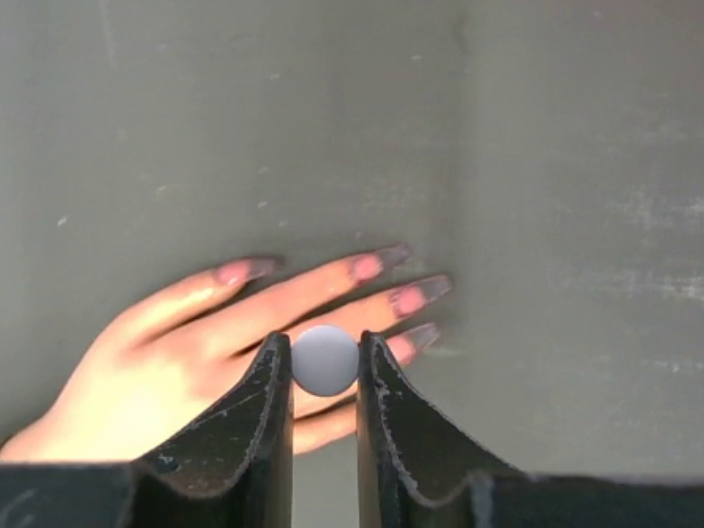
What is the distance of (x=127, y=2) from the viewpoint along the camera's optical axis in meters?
0.267

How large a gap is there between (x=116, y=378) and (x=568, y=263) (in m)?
0.185

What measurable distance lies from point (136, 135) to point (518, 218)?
16.8 centimetres

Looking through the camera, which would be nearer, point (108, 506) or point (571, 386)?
point (108, 506)

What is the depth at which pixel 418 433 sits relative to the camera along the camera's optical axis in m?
0.088

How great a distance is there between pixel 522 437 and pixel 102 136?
0.223 meters

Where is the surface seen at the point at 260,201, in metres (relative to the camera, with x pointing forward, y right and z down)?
(0.261, -0.039, -0.026)

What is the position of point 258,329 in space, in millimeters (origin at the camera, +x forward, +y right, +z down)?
(245, -37, 26)

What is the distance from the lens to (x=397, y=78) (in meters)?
0.238

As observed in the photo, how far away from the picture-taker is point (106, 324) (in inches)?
11.50

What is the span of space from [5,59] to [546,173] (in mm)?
253

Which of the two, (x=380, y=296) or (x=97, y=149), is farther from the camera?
(x=97, y=149)

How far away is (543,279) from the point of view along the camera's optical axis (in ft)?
0.760

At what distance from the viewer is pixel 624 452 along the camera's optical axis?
0.758 ft

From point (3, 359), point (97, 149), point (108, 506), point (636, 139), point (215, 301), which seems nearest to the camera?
point (108, 506)

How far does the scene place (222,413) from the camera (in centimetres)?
9.4

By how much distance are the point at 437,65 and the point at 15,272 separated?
22.6cm

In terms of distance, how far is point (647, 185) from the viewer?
21.7cm

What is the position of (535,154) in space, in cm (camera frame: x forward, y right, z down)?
(22.7, 6.7, -4.0)

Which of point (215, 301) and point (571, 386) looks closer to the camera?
point (571, 386)

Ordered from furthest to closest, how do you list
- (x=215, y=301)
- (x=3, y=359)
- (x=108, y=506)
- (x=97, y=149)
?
(x=3, y=359), (x=97, y=149), (x=215, y=301), (x=108, y=506)

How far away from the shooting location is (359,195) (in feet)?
0.813

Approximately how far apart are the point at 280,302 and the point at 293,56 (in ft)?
0.325
